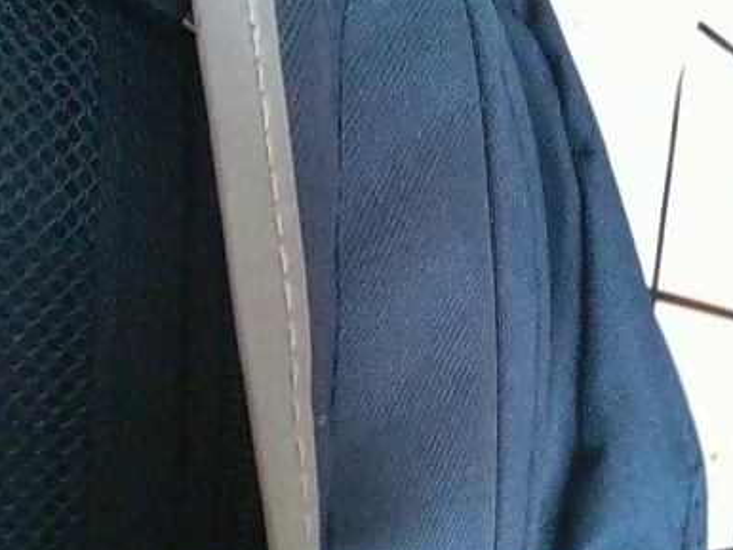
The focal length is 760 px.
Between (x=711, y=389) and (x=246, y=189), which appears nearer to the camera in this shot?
(x=246, y=189)

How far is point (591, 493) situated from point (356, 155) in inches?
3.69

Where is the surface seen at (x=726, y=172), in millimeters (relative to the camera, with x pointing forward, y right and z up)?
(300, 141, 40)

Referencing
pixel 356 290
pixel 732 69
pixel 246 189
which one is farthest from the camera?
pixel 732 69

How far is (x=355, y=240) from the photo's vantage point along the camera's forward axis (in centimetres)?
9.7

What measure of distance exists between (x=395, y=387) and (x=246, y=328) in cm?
3.0

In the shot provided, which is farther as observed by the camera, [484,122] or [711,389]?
[711,389]

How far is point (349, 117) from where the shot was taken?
0.099 m

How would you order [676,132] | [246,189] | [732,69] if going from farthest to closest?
1. [732,69]
2. [676,132]
3. [246,189]

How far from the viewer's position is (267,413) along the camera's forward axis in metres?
0.074

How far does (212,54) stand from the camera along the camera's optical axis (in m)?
0.076

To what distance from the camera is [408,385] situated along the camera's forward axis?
0.327 feet

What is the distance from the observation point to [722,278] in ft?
0.990

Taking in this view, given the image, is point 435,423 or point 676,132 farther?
point 676,132

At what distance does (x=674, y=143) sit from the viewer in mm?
275

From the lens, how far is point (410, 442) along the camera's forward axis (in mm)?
99

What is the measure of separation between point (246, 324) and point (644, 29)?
0.751 feet

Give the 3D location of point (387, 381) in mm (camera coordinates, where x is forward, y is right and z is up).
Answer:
(98, 3, -14)

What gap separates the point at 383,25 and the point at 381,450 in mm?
56

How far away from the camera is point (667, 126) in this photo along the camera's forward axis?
270 mm

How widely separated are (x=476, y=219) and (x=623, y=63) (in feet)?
0.552

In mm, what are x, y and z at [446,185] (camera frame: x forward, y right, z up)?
(107, 11, 12)

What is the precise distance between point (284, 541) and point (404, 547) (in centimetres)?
2.8
